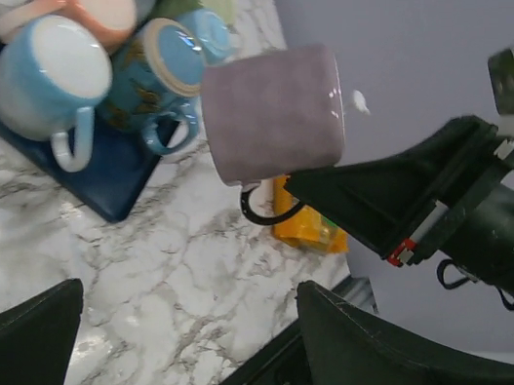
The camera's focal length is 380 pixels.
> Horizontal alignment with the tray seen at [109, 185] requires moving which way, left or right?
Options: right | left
left
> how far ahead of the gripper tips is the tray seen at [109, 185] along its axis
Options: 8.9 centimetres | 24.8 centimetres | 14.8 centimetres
24.8 centimetres
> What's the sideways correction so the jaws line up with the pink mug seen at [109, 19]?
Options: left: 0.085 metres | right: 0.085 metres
left: 0.085 metres
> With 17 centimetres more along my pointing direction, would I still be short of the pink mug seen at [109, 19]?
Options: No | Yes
Yes
